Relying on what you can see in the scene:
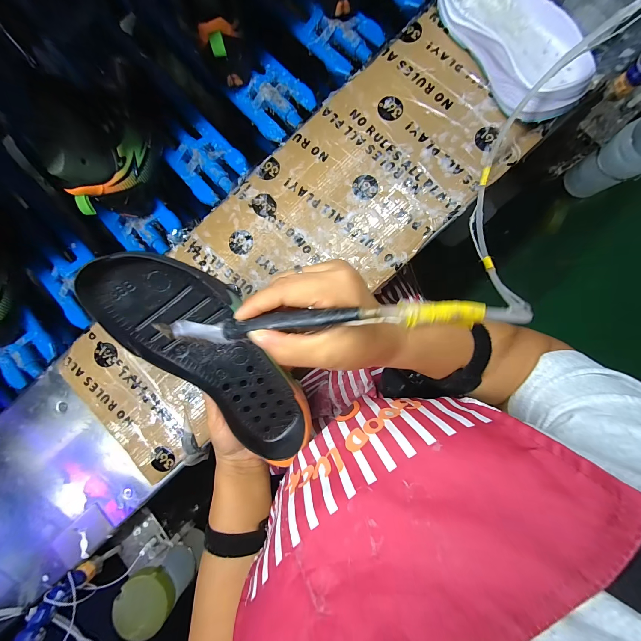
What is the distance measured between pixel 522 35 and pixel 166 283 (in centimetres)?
52.1

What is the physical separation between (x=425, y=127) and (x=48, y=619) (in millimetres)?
763

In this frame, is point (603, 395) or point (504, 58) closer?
point (603, 395)

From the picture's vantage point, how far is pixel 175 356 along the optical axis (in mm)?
277

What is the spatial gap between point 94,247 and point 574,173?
850mm

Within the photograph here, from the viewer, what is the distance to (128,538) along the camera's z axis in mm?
444

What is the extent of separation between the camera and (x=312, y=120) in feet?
1.272

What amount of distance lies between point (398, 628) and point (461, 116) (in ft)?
1.654

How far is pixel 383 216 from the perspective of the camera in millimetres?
373

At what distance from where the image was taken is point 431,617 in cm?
13.7

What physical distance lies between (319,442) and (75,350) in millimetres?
380

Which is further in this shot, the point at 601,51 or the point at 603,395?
the point at 601,51

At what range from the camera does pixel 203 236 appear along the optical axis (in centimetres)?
39.4

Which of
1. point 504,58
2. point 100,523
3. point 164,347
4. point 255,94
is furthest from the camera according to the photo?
point 255,94

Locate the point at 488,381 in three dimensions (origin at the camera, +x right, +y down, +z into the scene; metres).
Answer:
(0.152, 0.055, 0.255)

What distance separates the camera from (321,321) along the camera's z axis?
17.0 centimetres

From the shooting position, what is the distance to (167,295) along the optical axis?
0.265 metres

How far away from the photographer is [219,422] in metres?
0.297

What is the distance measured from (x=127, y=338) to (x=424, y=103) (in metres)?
0.456

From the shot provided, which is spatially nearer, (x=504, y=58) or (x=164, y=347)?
(x=164, y=347)

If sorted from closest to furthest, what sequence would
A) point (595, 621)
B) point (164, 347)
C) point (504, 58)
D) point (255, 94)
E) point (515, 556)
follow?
point (595, 621), point (515, 556), point (164, 347), point (504, 58), point (255, 94)

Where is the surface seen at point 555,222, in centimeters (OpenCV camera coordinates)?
(54.2, -22.5, 65.1)

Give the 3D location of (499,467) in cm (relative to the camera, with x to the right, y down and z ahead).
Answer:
(11.0, 9.1, 17.5)
